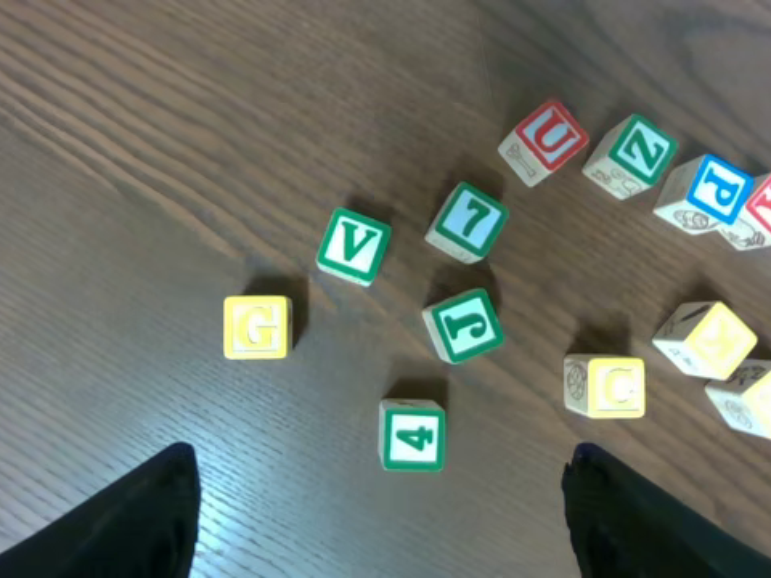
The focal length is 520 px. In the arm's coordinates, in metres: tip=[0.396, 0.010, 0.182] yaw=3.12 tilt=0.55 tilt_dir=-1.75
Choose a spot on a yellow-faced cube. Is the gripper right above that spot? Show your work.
Yellow-faced cube: pixel (257, 313)
Going straight down, the gripper lands at: (341, 381)
Error right in the image ~ -0.042 m
Error up in the image ~ 0.034 m
Image right, in the arm's axes = (cos(yaw), sin(yaw)) = (cos(3.12), sin(3.12)) = (-1.000, 0.022)
Image up, in the arm's axes = (-sin(yaw), cos(yaw)) = (-0.022, -1.000)
Move = error right * image right + error up * image up = -0.042 * (-1.000, 0.022) + 0.034 * (-0.022, -1.000) = (0.041, -0.035) m
New position = tip + move = (0.396, 0.010) + (0.041, -0.035) = (0.437, -0.025) m
Length of the move = sqrt(0.041**2 + (-0.035)**2) = 0.054 m
Lined up (within 0.02 m)? 0.054 >= 0.02, so no
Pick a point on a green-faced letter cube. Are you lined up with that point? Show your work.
Green-faced letter cube: pixel (461, 320)
Going straight down, the gripper lands at: (341, 381)
Error right in the image ~ 0.058 m
Error up in the image ~ 0.033 m
Image right, in the arm's axes = (cos(yaw), sin(yaw)) = (cos(3.12), sin(3.12)) = (-1.000, 0.022)
Image up, in the arm's axes = (-sin(yaw), cos(yaw)) = (-0.022, -1.000)
Move = error right * image right + error up * image up = 0.058 * (-1.000, 0.022) + 0.033 * (-0.022, -1.000) = (-0.059, -0.032) m
New position = tip + move = (0.396, 0.010) + (-0.059, -0.032) = (0.337, -0.022) m
Length of the move = sqrt((-0.059)**2 + (-0.032)**2) = 0.067 m
Lined up (within 0.02 m)? 0.067 >= 0.02, so no
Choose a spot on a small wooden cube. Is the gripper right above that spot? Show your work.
Small wooden cube: pixel (762, 400)
Going straight down, the gripper lands at: (341, 381)
Error right in the image ~ 0.217 m
Error up in the image ~ -0.007 m
Image right, in the arm's axes = (cos(yaw), sin(yaw)) = (cos(3.12), sin(3.12)) = (-1.000, 0.022)
Image up, in the arm's axes = (-sin(yaw), cos(yaw)) = (-0.022, -1.000)
Move = error right * image right + error up * image up = 0.217 * (-1.000, 0.022) + (-0.007) * (-0.022, -1.000) = (-0.217, 0.012) m
New position = tip + move = (0.396, 0.010) + (-0.217, 0.012) = (0.179, 0.022) m
Length of the move = sqrt((-0.217)**2 + 0.012**2) = 0.217 m
Lined up (within 0.02 m)? 0.217 >= 0.02, so no
